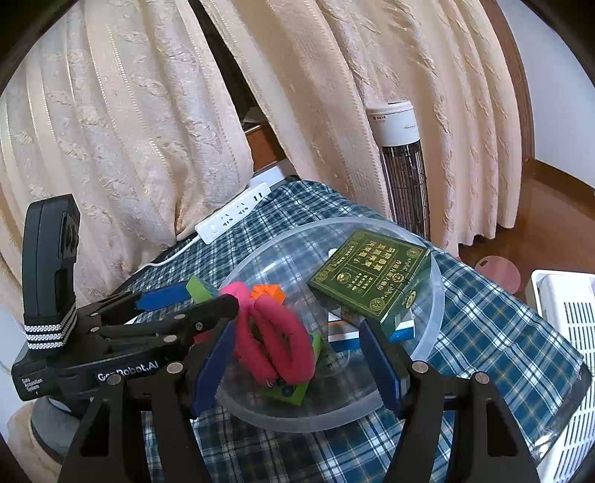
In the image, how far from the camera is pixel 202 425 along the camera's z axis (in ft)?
0.527

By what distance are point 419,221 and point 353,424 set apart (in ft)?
2.079

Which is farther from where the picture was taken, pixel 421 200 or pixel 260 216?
pixel 421 200

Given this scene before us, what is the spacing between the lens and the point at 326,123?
441 millimetres

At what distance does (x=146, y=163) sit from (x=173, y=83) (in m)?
0.191

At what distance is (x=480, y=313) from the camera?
0.453 feet

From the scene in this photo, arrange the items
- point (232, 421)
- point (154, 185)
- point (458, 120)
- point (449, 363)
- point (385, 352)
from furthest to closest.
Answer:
point (458, 120), point (154, 185), point (232, 421), point (449, 363), point (385, 352)

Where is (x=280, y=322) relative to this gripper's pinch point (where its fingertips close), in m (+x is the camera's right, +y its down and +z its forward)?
(-0.013, 0.004, 0.020)

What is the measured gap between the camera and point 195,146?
0.353m

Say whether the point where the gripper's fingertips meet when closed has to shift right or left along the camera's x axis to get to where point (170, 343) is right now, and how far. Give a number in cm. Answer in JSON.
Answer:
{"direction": "left", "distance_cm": 6.3}

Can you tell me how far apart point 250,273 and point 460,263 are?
0.781ft

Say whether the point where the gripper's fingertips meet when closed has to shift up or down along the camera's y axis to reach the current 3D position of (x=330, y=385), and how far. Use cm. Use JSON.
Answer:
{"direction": "down", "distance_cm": 5.8}

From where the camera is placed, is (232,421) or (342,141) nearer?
(232,421)

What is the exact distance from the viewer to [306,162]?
539 mm

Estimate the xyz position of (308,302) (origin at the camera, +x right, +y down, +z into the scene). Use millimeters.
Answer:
(10, 41, 233)

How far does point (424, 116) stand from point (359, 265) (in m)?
0.695

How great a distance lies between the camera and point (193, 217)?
49.9 centimetres

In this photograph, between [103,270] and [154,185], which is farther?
[103,270]

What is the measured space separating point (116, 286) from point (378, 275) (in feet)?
2.399

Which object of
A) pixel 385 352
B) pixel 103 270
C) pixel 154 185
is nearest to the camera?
pixel 385 352

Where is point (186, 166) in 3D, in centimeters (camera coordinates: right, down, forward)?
(-27.0, -23.0, 47.2)

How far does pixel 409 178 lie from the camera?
0.525m

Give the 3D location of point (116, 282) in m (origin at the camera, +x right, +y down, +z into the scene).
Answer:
(-0.552, 0.062, 0.533)

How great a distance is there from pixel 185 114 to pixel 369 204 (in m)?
0.456

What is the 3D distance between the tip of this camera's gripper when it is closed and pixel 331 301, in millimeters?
35

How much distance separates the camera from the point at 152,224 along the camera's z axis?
44.5cm

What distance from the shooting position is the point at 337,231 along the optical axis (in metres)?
0.276
